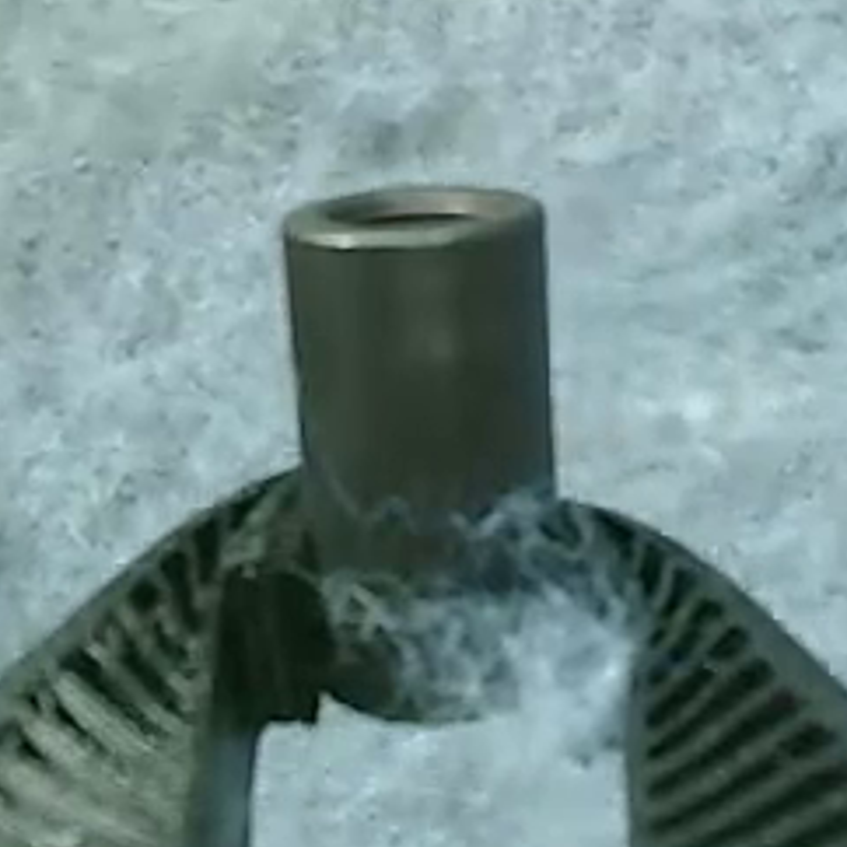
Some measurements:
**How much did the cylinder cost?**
The photo can't tell us what the cylinder cost.

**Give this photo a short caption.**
Dark tube at a ribbed gripper

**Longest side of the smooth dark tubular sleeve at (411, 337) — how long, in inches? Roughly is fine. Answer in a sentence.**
In real life, the smooth dark tubular sleeve at (411, 337) is about 1 inch long.

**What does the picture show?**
A dark, hollow cylinder stands upright between ribbed gripper fingers, against a mottled pale blue-grey surface.

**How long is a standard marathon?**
About 42.2 kilometres

